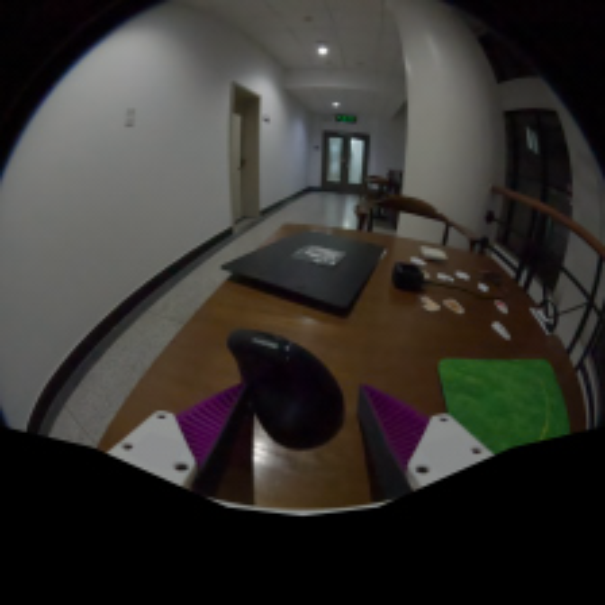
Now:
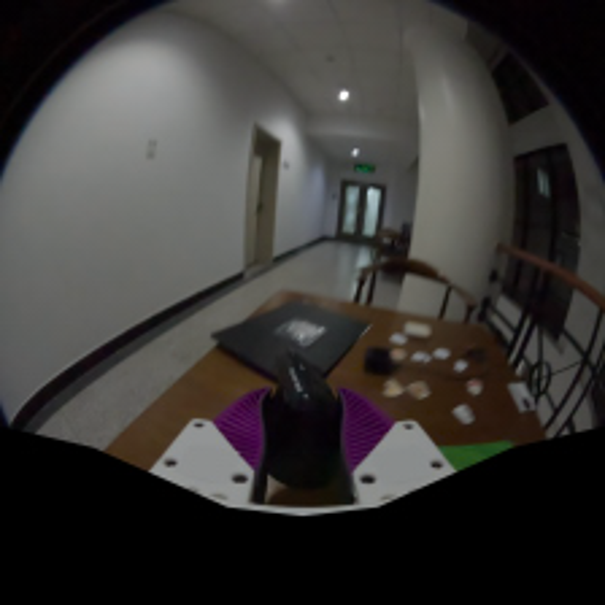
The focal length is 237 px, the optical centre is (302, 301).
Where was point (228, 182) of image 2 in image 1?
[209, 139]
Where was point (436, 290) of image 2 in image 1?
[435, 227]
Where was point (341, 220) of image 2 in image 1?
[325, 170]
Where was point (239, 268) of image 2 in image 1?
[227, 224]
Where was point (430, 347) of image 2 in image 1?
[449, 269]
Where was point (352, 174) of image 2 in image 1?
[334, 125]
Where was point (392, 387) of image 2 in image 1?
[429, 303]
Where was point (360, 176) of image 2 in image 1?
[342, 127]
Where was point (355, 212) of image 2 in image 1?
[339, 161]
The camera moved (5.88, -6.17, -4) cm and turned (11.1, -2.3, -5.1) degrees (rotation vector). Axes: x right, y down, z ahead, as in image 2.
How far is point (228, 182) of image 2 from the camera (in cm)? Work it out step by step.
Match in image 1: (209, 139)
Lens distortion: too large to triangulate
Depth by eye ≈ 221.5 cm
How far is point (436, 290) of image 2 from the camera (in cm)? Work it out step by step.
Match in image 1: (435, 227)
Lens distortion: too large to triangulate
Depth by eye ≈ 156.4 cm
